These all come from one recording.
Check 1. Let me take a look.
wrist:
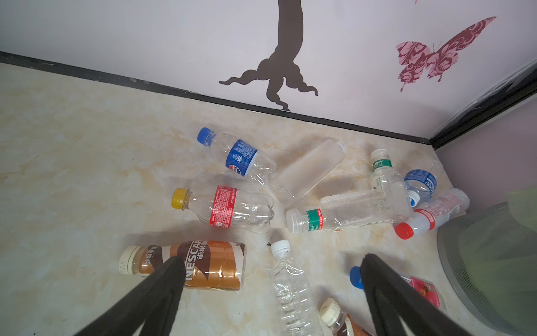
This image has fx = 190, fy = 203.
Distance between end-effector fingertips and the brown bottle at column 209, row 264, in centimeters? 18.7 centimeters
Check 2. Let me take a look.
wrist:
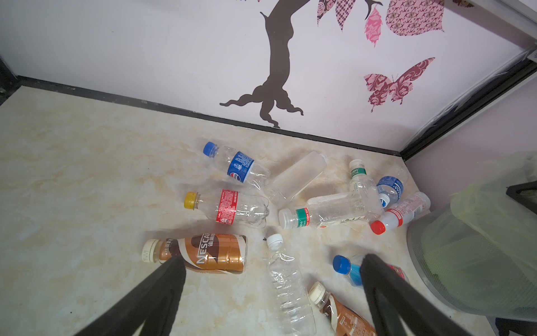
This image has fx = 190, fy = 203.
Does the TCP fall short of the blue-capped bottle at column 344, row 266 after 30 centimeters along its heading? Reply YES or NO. NO
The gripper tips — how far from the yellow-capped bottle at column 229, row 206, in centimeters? 26.6 centimeters
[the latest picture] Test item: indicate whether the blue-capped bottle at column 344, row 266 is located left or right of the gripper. Right
